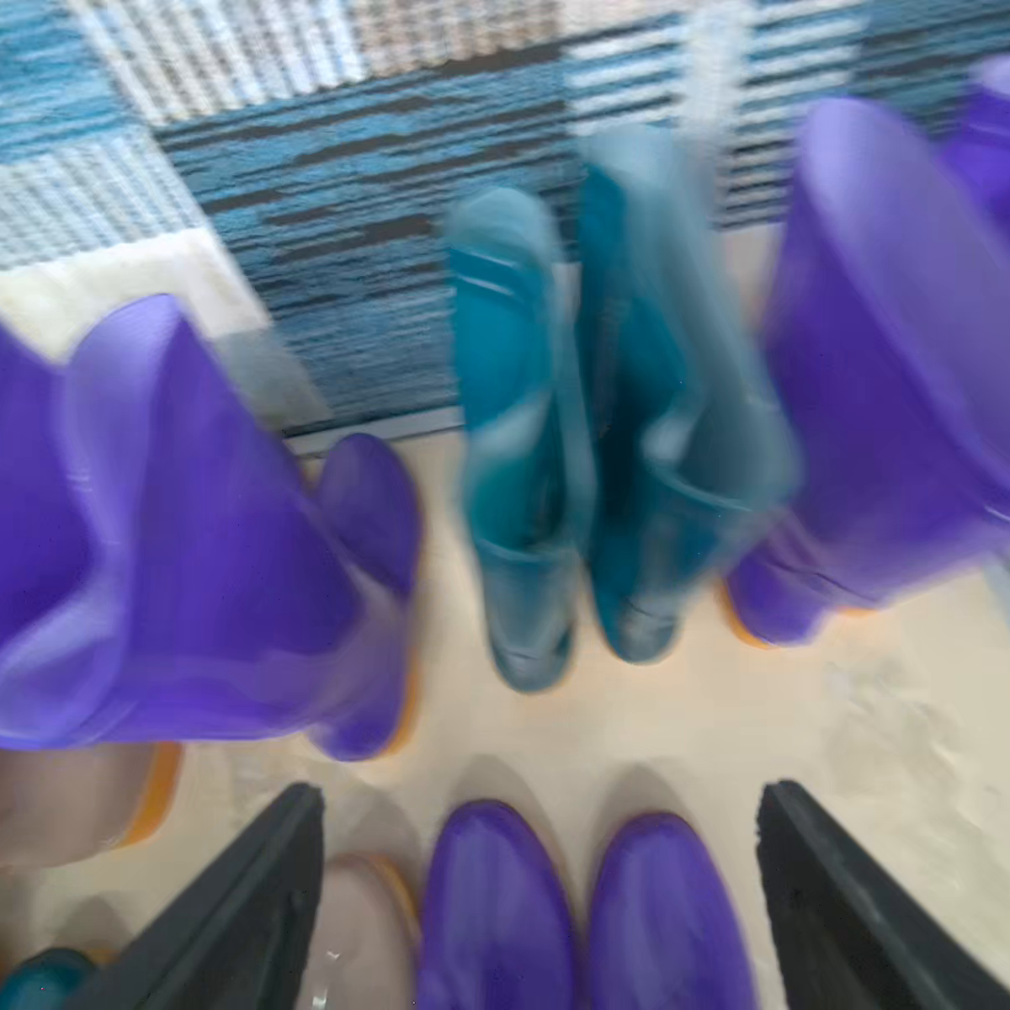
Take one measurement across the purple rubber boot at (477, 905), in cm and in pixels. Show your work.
Real size ≈ 8.3 cm
Edges: (422, 905), (567, 905)
Size in the image = 567 − 422 = 145 px
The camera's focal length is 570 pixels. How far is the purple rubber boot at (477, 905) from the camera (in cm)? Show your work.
Depth = focal length × real size / size in the image = 570 × 8.3 / 145 = 32.6 cm
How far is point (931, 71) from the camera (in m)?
0.360
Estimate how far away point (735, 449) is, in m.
0.170
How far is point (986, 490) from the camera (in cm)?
15.9
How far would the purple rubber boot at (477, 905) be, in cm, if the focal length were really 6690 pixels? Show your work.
Depth = focal length × real size / size in the image = 6690 × 8.3 / 145 = 382.9 cm
